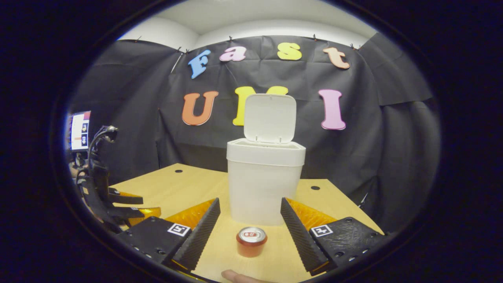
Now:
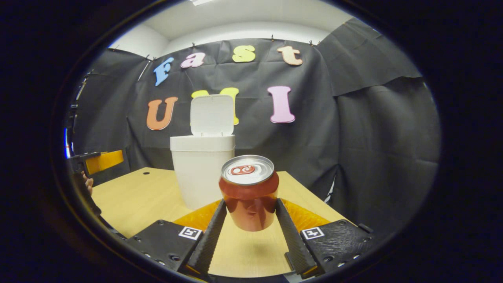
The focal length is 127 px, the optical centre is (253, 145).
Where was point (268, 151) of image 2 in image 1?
[315, 158]
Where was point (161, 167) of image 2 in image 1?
[195, 165]
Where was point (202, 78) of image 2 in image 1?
[245, 73]
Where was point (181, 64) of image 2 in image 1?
[220, 57]
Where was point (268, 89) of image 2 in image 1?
[320, 92]
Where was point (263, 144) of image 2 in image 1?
[312, 150]
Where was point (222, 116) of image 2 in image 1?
[281, 119]
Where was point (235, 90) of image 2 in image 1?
[285, 89]
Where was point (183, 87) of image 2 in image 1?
[224, 82]
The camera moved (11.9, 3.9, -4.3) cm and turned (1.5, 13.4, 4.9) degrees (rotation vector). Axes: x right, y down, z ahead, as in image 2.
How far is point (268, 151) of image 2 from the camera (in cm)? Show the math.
Same point in image 1: (315, 158)
Lens distortion: too large to triangulate
Depth by eye ~ 82.8 cm
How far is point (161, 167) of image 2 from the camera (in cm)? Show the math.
Same point in image 1: (195, 165)
Lens distortion: too large to triangulate
Depth by eye ~ 81.8 cm
